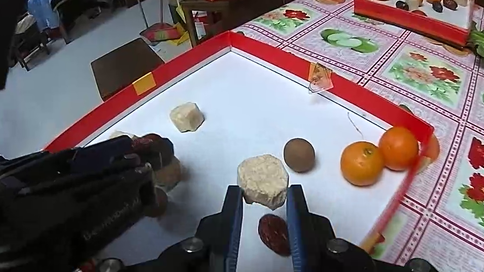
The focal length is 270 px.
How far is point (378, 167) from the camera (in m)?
0.17
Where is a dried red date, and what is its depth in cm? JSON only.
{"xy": [271, 226], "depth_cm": 15.3}
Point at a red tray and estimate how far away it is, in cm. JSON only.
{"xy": [454, 32], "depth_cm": 29.0}
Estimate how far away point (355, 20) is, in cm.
37.5
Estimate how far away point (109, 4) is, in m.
2.95
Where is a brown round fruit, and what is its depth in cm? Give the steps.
Location: (298, 152)
Edges: (299, 138), (299, 172)
Size in pixels = 172 - 138 = 34 px
Real size ≈ 2.3 cm
Depth = focal length × real size / size in pixels = 270 × 2.3 / 34 = 18.3 cm
